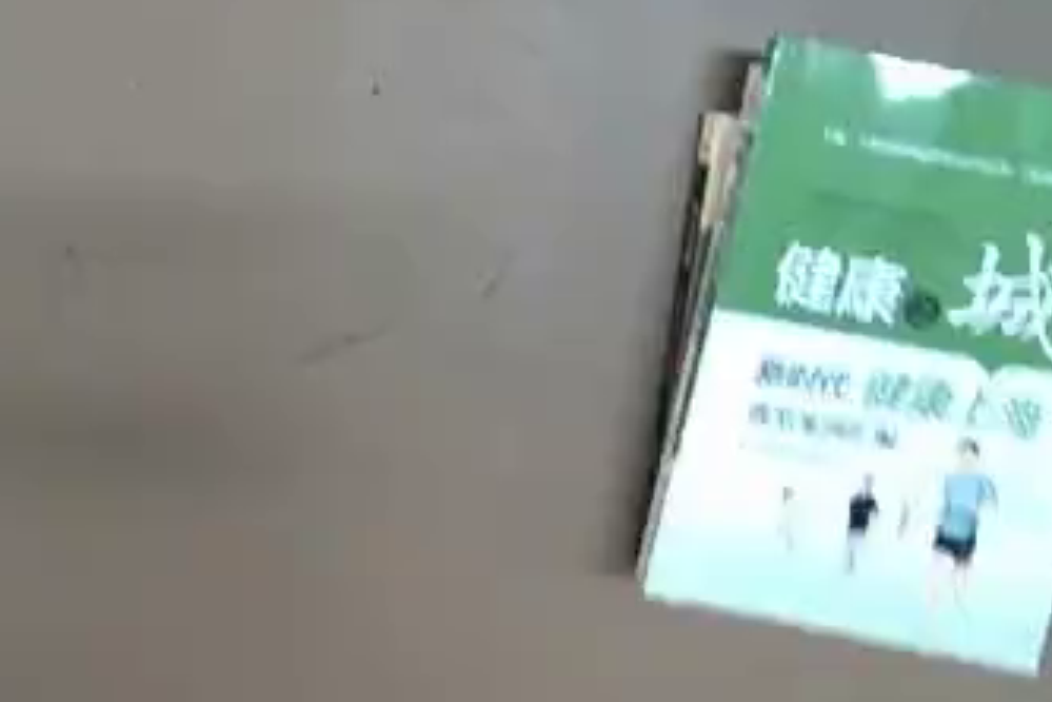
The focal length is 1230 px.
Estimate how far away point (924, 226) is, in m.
0.494
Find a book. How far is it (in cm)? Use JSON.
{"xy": [946, 241], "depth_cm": 49.5}
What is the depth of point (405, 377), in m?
0.555
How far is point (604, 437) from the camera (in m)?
0.556
